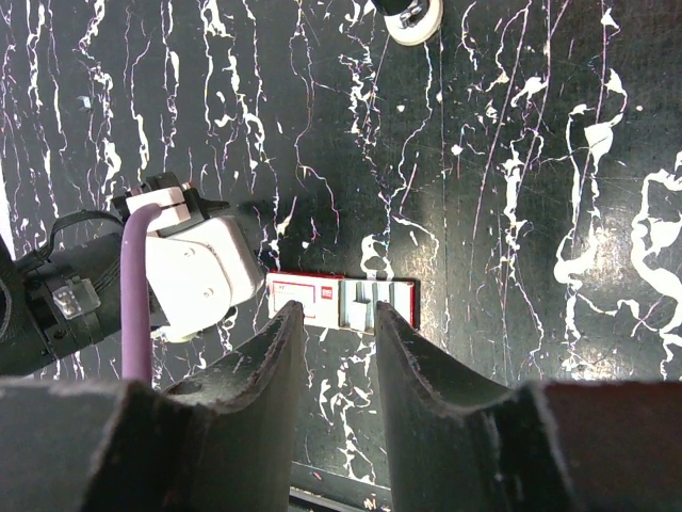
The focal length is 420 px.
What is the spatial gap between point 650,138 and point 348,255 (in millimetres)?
198

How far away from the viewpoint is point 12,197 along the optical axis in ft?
1.795

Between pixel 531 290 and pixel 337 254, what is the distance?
140 mm

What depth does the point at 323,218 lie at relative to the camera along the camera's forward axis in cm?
32.5

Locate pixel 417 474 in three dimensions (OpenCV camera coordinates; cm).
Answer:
(1.2, 3.5, 6.9)

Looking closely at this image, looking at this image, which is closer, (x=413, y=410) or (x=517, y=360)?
(x=413, y=410)

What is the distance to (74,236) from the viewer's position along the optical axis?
490 mm

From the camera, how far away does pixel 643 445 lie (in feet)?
0.102

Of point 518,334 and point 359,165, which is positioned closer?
point 518,334

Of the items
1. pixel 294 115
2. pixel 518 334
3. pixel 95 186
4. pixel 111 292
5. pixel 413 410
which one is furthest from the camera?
pixel 95 186

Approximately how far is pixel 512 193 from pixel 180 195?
0.192 m

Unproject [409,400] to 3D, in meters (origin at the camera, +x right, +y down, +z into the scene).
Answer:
(0.011, 0.025, 0.074)

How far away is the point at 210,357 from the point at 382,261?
0.690 ft

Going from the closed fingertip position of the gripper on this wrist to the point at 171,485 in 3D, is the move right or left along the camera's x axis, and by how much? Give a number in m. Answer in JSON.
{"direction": "left", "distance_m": 0.016}

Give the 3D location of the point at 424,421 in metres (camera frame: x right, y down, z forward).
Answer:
(0.012, 0.024, 0.061)

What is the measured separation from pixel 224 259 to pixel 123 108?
1.062ft

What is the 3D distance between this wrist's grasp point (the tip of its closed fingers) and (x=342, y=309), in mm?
170

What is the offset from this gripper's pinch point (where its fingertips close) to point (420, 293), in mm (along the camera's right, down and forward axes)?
(55, 4, 147)

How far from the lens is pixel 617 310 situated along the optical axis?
0.240 metres

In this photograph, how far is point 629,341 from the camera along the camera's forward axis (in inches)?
9.41

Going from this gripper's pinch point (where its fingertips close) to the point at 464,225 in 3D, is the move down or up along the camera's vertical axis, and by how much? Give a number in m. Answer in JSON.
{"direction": "up", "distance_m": 0.042}

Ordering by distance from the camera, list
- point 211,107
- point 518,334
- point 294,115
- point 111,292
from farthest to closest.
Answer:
point 211,107 → point 294,115 → point 518,334 → point 111,292

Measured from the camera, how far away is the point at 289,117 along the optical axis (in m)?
0.328

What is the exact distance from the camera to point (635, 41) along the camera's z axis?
0.220 m

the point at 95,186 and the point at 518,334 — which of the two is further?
the point at 95,186

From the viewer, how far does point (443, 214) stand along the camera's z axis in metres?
0.280

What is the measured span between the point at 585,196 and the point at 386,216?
125 mm
